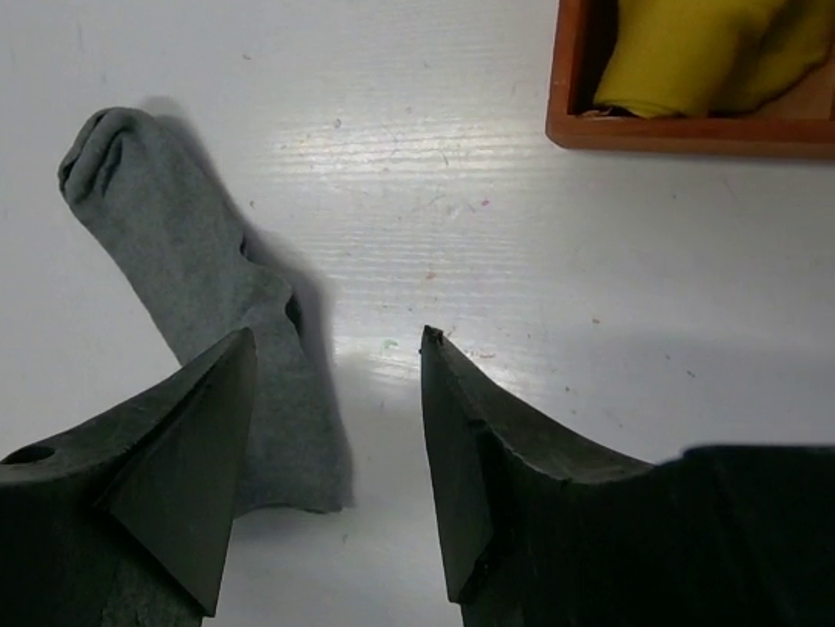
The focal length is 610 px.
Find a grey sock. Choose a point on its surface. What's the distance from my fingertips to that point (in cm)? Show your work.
Where the fingertips would meet: pixel (335, 346), depth ~ 14.9 cm
Grey sock: pixel (132, 183), depth ~ 33.7 cm
Ahead = object depth - fingertip depth = 33.7 - 14.9 = 18.8 cm
Right of the fingertips ~ -12.0 cm
Down from the fingertips ~ -6.8 cm
Distance = sqrt(ahead**2 + right**2 + down**2) = sqrt(18.8**2 + (-12.0)**2 + (-6.8)**2) = 23.3 cm
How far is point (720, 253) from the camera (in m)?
0.223
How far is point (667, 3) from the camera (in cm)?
18.1
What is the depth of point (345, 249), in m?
0.294
